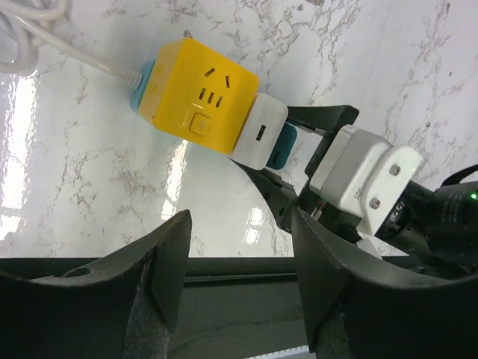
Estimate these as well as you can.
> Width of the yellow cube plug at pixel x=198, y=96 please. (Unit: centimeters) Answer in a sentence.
The width of the yellow cube plug at pixel x=198, y=96 is 7.4 centimeters.
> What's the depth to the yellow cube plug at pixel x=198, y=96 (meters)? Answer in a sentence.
The yellow cube plug at pixel x=198, y=96 has a depth from the camera of 0.184 meters.
